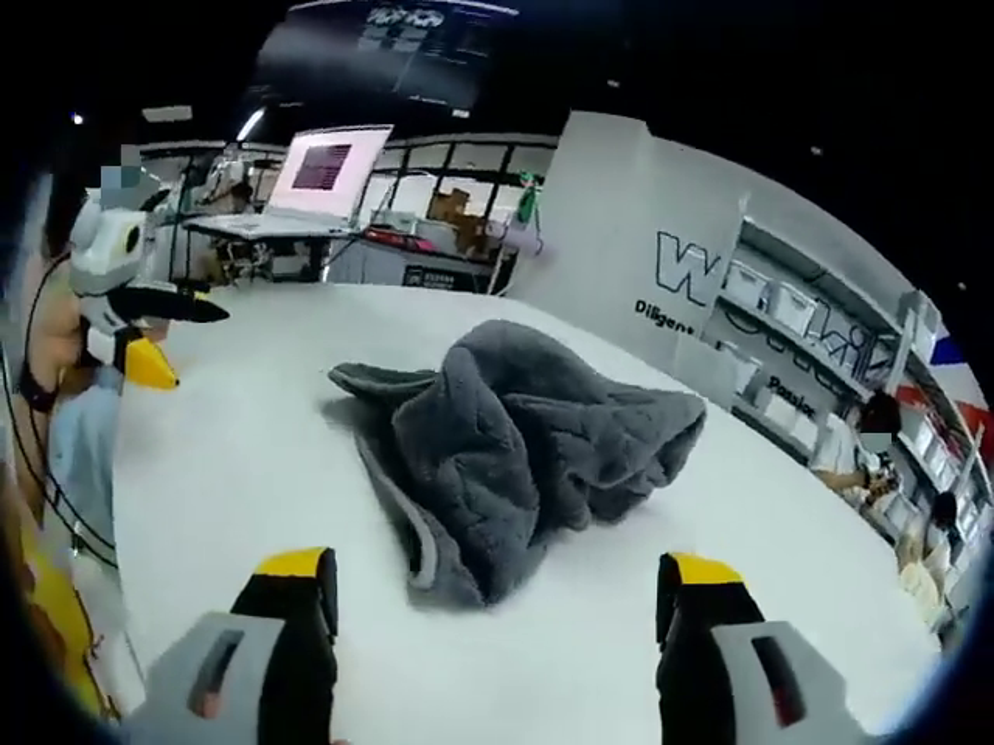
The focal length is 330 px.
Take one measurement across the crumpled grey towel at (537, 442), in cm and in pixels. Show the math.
True span ≈ 15.5 cm
Edges: (488, 319), (572, 530)
Span in pixels = √((572 − 488)² + (530 − 319)²) = 227 px
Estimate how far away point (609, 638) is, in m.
0.148
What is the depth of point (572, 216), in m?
2.590
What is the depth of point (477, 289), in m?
2.785
